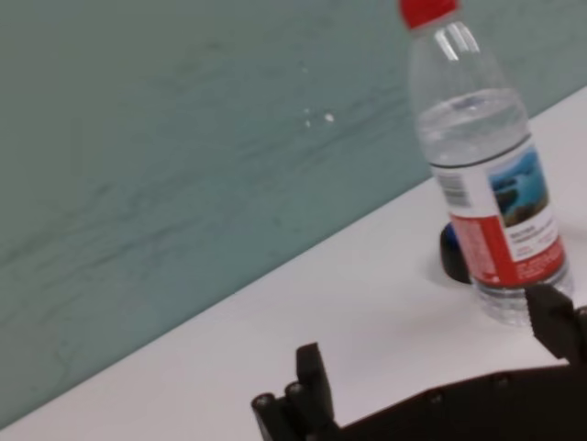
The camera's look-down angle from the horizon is 20°.
